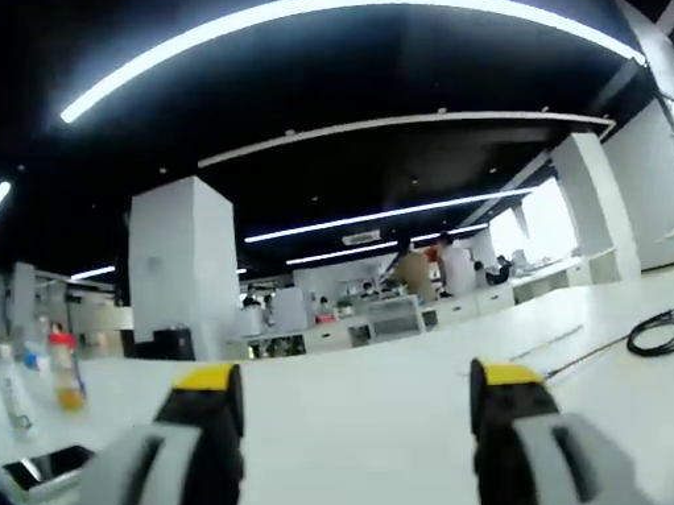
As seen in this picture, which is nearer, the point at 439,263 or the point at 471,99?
the point at 471,99

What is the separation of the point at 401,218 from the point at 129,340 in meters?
4.873

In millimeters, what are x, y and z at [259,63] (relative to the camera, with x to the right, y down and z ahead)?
(-698, -1606, 1932)

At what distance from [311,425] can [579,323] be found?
624 millimetres

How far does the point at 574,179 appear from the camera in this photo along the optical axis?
318.4cm

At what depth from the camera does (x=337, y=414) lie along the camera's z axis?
16.25 inches

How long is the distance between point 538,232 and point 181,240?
22.559 ft

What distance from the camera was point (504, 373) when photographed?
0.265 ft

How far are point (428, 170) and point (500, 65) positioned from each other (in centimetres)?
211.5

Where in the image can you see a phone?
(45,471)

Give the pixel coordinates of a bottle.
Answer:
[63,373]

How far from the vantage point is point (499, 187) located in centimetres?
507.2

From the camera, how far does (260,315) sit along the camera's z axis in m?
2.684

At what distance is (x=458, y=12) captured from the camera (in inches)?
60.72

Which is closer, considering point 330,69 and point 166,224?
point 330,69

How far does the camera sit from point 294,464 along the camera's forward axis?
255 millimetres

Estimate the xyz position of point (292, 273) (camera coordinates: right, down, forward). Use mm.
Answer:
(-796, 377, 4902)

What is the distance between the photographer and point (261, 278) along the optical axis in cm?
495.4

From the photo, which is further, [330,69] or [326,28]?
[330,69]
